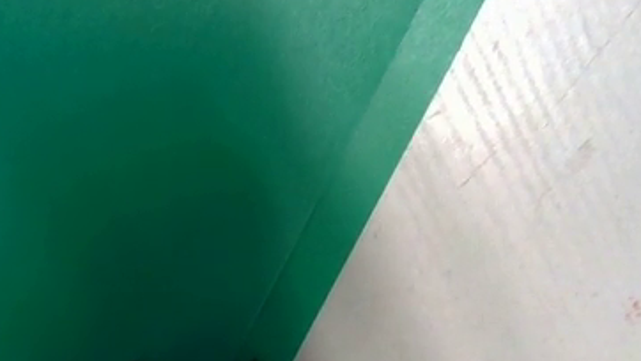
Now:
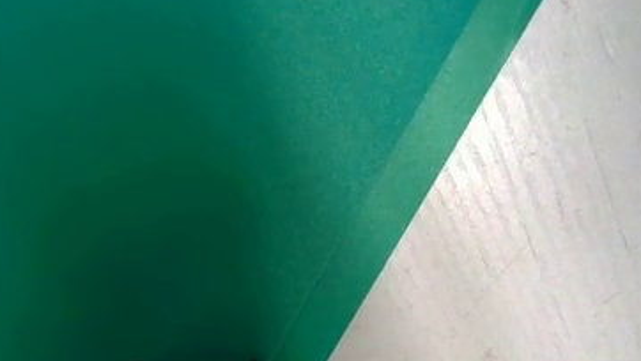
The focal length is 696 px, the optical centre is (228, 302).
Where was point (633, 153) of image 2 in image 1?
out of view
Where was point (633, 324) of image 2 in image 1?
out of view
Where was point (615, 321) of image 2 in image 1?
out of view
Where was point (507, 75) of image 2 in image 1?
out of view
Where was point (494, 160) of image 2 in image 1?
out of view
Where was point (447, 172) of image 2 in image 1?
out of view
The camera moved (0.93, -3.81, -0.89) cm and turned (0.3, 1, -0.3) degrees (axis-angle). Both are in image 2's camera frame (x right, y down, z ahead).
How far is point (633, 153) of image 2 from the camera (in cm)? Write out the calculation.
Match in image 1: out of view, so can't triangulate
Depth ≈ 12.4 cm
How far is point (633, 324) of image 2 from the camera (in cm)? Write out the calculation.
Match in image 1: out of view, so can't triangulate
Depth ≈ 13.5 cm
